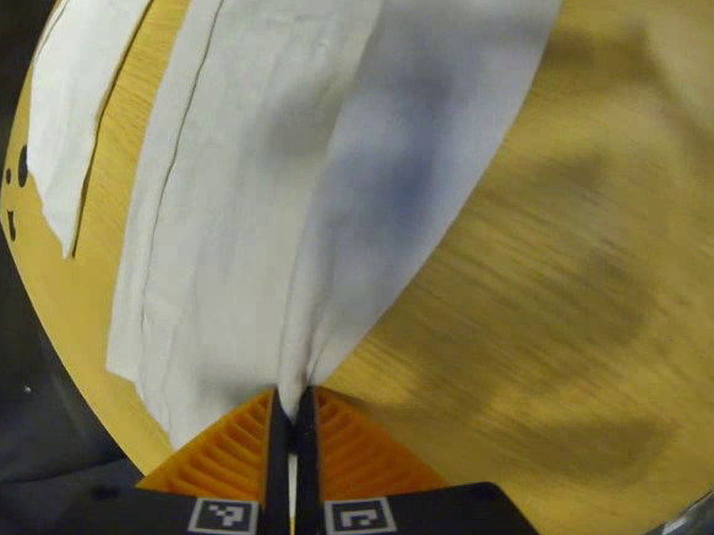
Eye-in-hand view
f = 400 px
Can you tell if the point at 12,430 is closer to the camera than the point at 376,141? Answer yes or no.
no
what is distance between the point at 32,25 and the point at 12,430
~71 cm
Would you say the point at 32,25 or the point at 550,164 is farther from the camera?
the point at 32,25
Which of the point at 594,152 and the point at 334,309 is at the front, depth-wise?
the point at 594,152
What is the Euclidean distance between the point at 376,141 and the point at 334,309?
~6 cm
